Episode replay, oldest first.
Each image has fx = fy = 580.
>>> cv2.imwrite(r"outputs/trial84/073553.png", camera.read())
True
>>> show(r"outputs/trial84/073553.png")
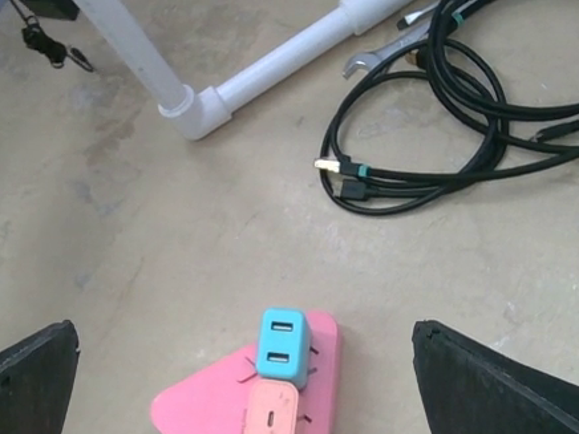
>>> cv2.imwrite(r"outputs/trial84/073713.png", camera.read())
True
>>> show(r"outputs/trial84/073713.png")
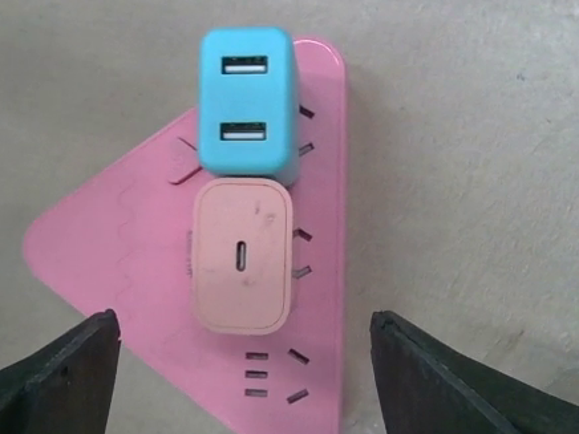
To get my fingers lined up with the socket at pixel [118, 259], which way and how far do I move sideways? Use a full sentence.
Compared with the fingertips, the socket at pixel [118, 259] sits off to the side by 4.5 centimetres left.
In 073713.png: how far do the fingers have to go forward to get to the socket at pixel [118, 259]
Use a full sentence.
Along where the gripper points, the separation between its tips and the socket at pixel [118, 259] is 4.7 centimetres.
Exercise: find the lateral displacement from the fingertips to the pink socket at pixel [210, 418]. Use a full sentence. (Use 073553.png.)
Centering the tool tip on the pink socket at pixel [210, 418] calls for a sideways translation of 2.4 centimetres left.
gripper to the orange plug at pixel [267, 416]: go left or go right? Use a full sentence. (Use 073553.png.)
Aligning the TCP with the orange plug at pixel [267, 416] requires a shift to the right.
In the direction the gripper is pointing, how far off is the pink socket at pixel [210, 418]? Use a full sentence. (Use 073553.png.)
Ignoring sideways offset, the pink socket at pixel [210, 418] is ahead of the fingertips along the approach axis by 7.7 centimetres.
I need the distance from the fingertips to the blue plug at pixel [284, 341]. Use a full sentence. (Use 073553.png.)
The distance from the fingertips to the blue plug at pixel [284, 341] is 18.5 centimetres.
